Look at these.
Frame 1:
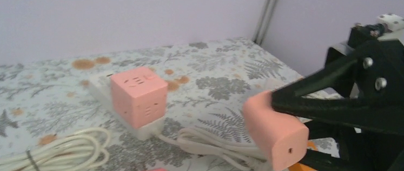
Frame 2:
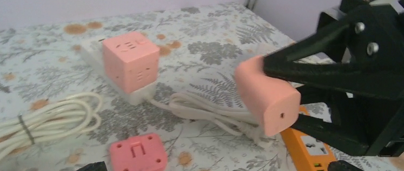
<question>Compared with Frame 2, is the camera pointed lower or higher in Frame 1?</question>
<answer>Higher</answer>
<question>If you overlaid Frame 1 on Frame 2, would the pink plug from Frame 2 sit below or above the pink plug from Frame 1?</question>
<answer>Above</answer>
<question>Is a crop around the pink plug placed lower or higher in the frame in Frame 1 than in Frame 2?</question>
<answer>Lower</answer>
